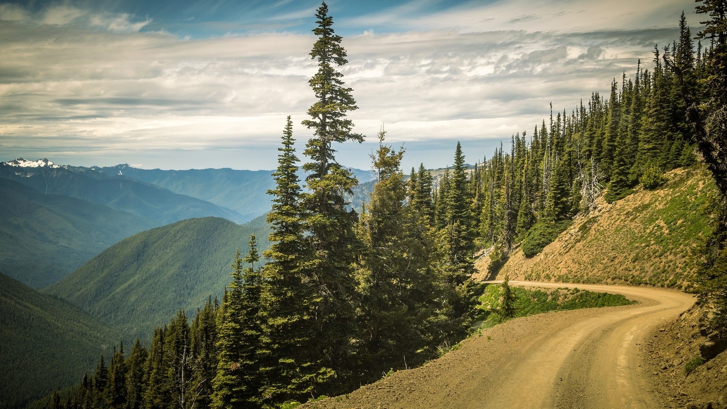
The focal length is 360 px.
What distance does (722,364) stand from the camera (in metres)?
9.36

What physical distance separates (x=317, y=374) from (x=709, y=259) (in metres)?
18.4

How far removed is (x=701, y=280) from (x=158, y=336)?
83.2 meters

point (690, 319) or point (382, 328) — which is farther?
point (382, 328)

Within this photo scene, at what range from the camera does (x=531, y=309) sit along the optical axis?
1330 inches

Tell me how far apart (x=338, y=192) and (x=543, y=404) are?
50.2 feet

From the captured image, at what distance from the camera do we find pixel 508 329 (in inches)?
725

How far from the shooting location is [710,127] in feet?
41.6

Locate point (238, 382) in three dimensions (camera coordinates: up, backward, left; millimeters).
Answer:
(-12283, -24693, 8569)

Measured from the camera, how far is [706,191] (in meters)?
33.0

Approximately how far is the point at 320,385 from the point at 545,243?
44.9 metres

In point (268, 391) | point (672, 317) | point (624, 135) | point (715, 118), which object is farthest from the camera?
point (624, 135)

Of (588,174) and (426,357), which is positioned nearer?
(426,357)

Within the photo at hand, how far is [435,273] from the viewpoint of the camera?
27.9m

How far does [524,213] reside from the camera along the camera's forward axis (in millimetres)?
72661

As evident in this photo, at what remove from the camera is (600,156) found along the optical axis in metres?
64.6

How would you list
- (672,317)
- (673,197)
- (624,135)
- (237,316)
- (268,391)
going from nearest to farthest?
(672,317), (268,391), (237,316), (673,197), (624,135)

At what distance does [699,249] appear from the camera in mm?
12485

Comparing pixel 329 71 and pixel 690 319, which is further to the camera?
pixel 329 71

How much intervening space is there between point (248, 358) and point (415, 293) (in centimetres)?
1266

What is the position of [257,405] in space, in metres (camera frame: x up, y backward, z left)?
(-13.54, -24.05, 7.12)

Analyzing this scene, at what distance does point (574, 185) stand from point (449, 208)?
29.3 meters

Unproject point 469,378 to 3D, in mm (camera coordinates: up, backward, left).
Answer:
(-6051, -12217, -3703)
